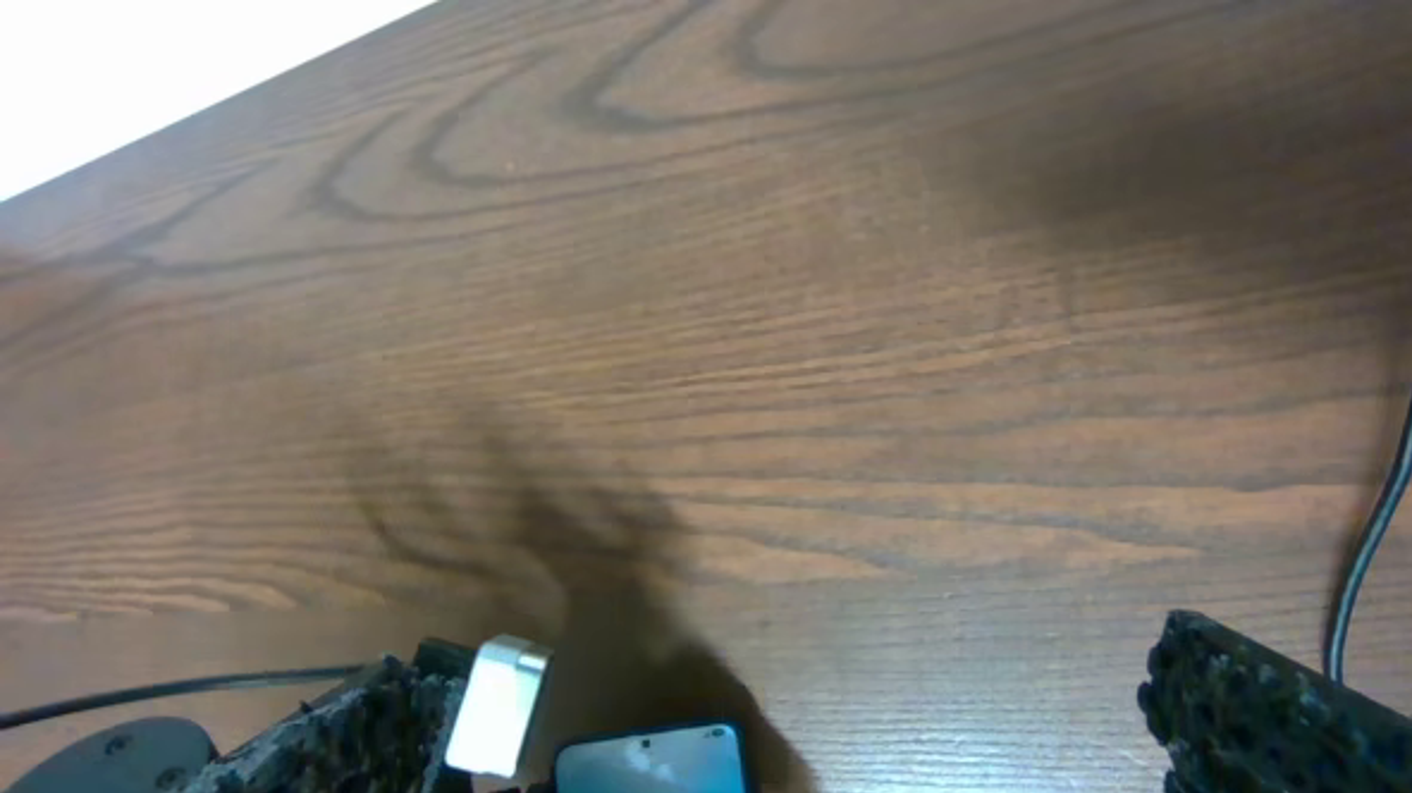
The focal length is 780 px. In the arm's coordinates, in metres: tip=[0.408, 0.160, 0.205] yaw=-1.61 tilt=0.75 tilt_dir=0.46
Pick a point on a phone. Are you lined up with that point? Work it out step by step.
Phone: pixel (651, 787)
Spot straight below the gripper: (991, 635)
Offset right in the image ~ -0.122 m
Offset up in the image ~ -0.058 m
Image right, in the arm's axes = (cos(yaw), sin(yaw)) = (cos(-1.61), sin(-1.61)) = (-0.039, -0.999)
Image up, in the arm's axes = (-sin(yaw), cos(yaw)) = (0.999, -0.039)
Move = offset right * image right + offset up * image up = -0.122 * (-0.039, -0.999) + (-0.058) * (0.999, -0.039) = (-0.053, 0.124) m
New position = tip + move = (0.408, 0.160) + (-0.053, 0.124) = (0.355, 0.284) m
Distance to move = sqrt((-0.053)**2 + 0.124**2) = 0.135 m
Lined up (within 0.02 m)? 0.135 >= 0.02, so no
